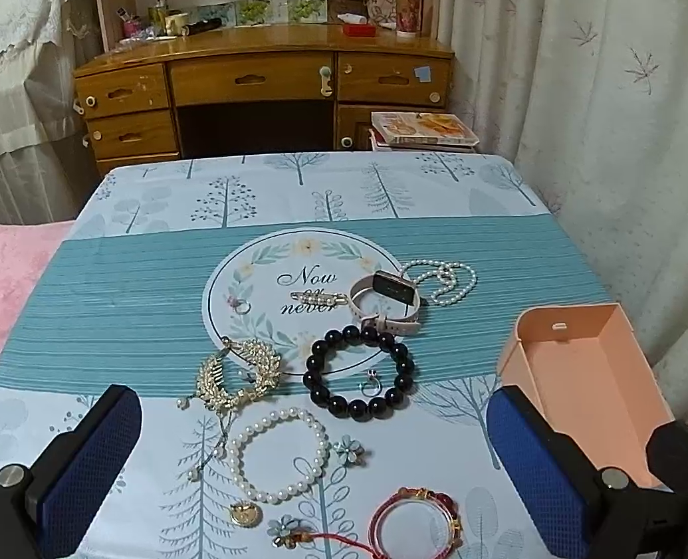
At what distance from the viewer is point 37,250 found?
61.7cm

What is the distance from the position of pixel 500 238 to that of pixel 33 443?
539mm

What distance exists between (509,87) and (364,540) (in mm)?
907

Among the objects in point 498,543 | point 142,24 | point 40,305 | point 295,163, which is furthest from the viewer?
point 142,24

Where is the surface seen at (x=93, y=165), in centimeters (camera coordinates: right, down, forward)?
(-92.9, -42.9, 127.5)

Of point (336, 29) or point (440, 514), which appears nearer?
point (440, 514)

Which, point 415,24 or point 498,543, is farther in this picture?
point 415,24

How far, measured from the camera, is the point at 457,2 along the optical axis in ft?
3.226

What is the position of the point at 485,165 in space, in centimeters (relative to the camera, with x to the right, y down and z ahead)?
(23.2, -18.2, 61.7)

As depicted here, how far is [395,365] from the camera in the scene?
338mm

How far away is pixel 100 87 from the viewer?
1014mm

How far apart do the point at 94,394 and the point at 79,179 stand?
128.1 centimetres

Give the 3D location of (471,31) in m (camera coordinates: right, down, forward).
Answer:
(0.382, -0.707, 0.980)

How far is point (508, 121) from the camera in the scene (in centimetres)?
83.6

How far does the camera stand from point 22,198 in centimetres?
112.8

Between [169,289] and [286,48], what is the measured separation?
0.914 m

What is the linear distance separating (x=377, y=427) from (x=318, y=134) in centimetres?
109.4

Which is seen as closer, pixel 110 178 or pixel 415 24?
pixel 110 178

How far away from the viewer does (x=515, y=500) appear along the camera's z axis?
248 millimetres

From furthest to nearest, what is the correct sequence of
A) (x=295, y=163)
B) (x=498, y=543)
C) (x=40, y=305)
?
(x=295, y=163) > (x=40, y=305) > (x=498, y=543)

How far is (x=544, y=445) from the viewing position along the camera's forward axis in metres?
0.081

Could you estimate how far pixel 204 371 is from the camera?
319 mm

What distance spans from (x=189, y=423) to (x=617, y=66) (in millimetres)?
644
